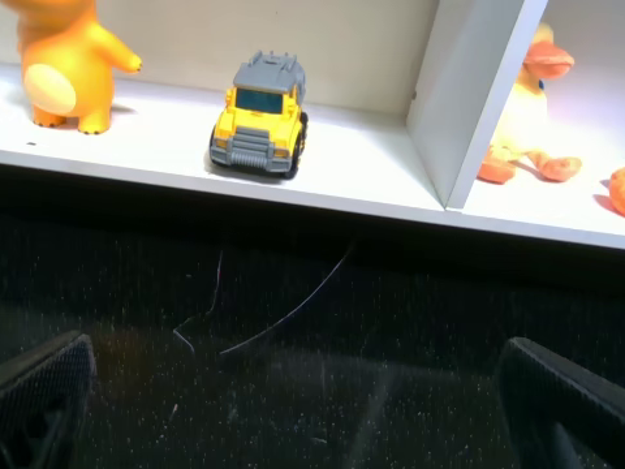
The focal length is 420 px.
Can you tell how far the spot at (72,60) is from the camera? Approx. 0.284 meters
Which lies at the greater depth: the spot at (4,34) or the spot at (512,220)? The spot at (4,34)
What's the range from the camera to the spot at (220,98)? Approx. 0.430 meters
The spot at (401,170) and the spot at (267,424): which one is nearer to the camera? The spot at (267,424)
